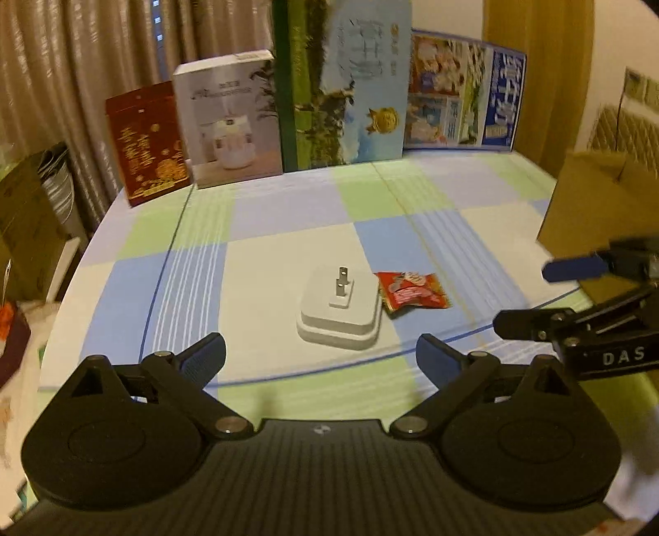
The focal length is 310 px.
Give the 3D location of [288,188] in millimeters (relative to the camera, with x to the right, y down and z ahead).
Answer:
(-47, -102, 419)

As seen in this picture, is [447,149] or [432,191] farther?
[447,149]

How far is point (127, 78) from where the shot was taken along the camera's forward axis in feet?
3.047

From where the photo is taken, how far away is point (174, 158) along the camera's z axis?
0.400 m

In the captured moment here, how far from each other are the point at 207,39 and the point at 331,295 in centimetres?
125.3

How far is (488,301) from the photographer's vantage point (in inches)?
10.26

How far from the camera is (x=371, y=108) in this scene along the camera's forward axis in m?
0.418

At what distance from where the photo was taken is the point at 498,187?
0.422 m

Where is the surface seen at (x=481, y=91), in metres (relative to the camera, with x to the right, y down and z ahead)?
(0.296, -0.314, 0.452)

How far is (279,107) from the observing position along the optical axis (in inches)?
15.12

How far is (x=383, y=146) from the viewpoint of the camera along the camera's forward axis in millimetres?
465

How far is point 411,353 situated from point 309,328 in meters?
0.083

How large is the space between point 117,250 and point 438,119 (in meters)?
0.550

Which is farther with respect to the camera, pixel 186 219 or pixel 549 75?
pixel 549 75

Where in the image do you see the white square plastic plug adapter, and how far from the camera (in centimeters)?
(340, 311), 22.5 centimeters

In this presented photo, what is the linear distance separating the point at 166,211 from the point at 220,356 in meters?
0.330

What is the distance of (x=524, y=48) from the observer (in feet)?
1.567

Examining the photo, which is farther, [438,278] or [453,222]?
[453,222]
